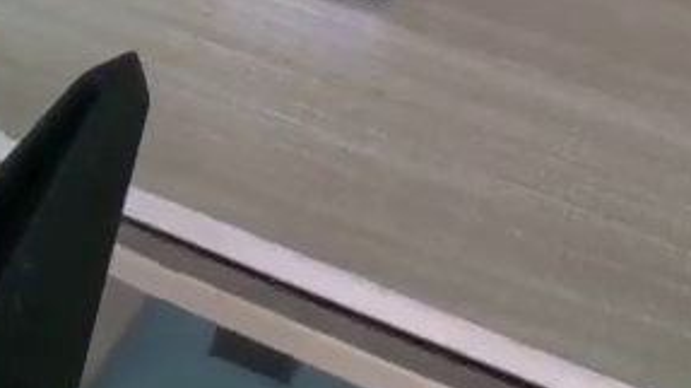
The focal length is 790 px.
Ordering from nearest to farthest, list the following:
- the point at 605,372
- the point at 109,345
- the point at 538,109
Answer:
the point at 605,372 → the point at 538,109 → the point at 109,345

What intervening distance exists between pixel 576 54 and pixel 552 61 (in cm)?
1.4

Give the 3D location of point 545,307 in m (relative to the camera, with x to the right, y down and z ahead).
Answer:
(0.080, 0.045, 0.317)

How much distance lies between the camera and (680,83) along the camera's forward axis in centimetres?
37.5

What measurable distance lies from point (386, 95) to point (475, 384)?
15.6 cm

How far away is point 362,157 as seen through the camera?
35.3cm

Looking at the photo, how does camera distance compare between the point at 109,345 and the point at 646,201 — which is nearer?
the point at 646,201

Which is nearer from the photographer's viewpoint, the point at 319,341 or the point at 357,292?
the point at 357,292

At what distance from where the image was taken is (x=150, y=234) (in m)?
0.389

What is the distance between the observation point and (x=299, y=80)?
0.375m

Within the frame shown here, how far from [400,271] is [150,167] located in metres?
0.119

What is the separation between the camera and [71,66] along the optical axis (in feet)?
1.238

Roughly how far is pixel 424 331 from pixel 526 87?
12.9 centimetres

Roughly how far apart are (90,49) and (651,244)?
27.4 centimetres

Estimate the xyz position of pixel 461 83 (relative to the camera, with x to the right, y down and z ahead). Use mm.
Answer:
(56, -54, 375)

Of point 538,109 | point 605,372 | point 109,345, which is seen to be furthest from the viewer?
point 109,345

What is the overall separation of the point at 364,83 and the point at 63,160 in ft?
0.932

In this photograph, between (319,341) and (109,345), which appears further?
(109,345)

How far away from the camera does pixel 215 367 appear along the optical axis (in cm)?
110.8

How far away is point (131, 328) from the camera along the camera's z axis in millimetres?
1141

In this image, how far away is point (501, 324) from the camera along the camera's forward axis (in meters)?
0.314

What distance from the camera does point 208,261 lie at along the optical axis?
39.1 centimetres

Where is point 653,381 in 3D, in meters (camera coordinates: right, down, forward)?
(0.118, 0.071, 0.303)
